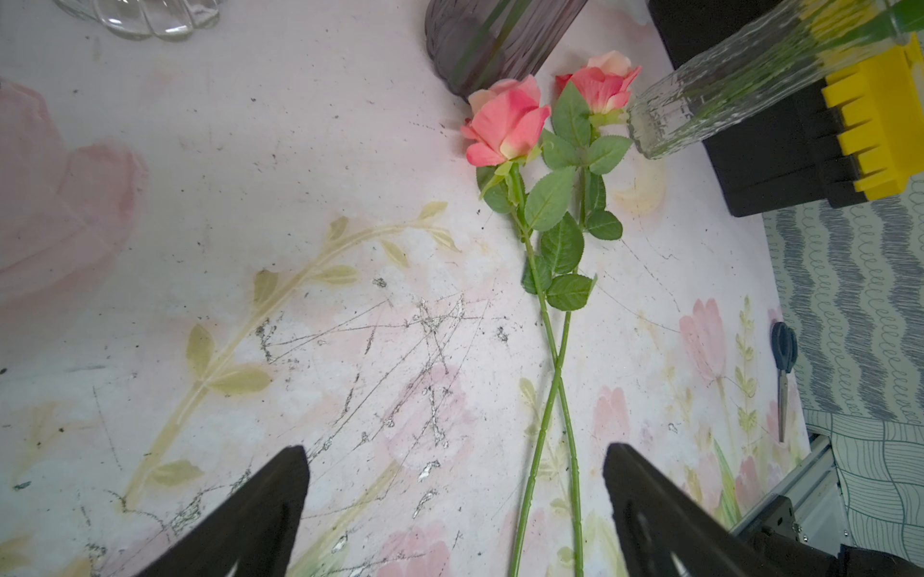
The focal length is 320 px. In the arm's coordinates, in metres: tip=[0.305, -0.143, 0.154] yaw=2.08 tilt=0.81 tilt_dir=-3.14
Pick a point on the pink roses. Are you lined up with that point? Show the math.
Pink roses: at (505, 125)
Spot straight below the gripper: (362, 405)
Offset right in the image ~ 0.082 m
Offset up in the image ~ 0.186 m
Image right, in the arm's axes = (cos(yaw), sin(yaw)) = (cos(2.08), sin(2.08)) = (-0.487, 0.873)
Image up, in the arm's axes = (-sin(yaw), cos(yaw)) = (-0.873, -0.487)
Move = offset right * image right + offset up * image up = 0.082 * (-0.487, 0.873) + 0.186 * (-0.873, -0.487) = (-0.202, -0.019) m
Goal = tip + move = (0.305, -0.143) + (-0.202, -0.019) = (0.103, -0.162) m
Length of the move = sqrt((-0.202)**2 + (-0.019)**2) = 0.203 m
Lined up (within 0.02 m)? 0.203 >= 0.02, so no
